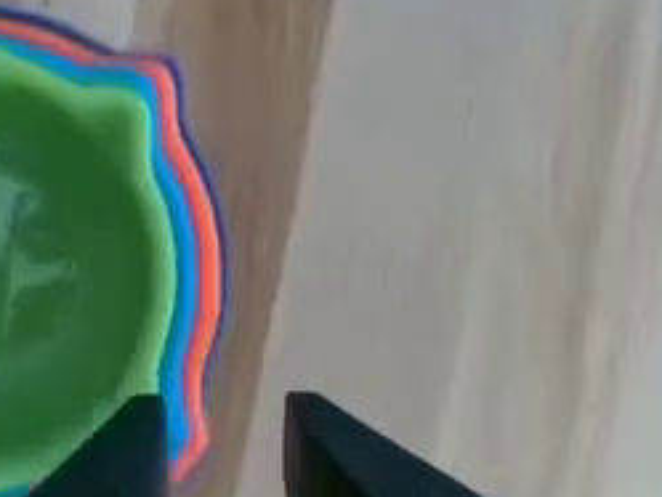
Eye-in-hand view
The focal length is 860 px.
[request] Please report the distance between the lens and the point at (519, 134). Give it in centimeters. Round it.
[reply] 21 cm
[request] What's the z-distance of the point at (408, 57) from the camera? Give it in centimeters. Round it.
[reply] 21 cm
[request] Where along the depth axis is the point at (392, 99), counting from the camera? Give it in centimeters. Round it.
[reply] 21 cm
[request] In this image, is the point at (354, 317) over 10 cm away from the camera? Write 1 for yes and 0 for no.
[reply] 1
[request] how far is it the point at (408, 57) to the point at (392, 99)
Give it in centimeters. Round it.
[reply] 1 cm
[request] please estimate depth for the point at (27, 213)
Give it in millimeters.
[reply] 137 mm
